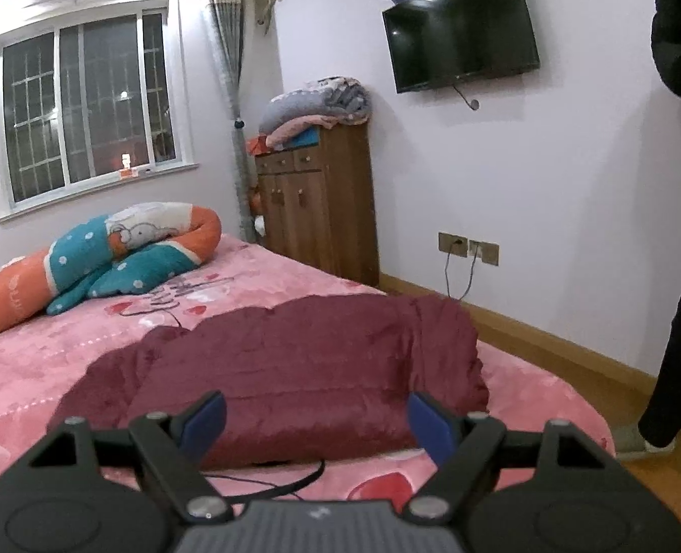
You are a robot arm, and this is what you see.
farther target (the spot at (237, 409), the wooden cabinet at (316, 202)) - the wooden cabinet at (316, 202)
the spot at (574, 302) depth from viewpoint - 1.05 m
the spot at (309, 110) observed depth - 1.52 m
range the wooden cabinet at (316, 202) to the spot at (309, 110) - 0.45 m
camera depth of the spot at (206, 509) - 0.05 m
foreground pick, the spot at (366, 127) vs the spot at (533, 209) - the spot at (533, 209)
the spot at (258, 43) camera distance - 2.14 m
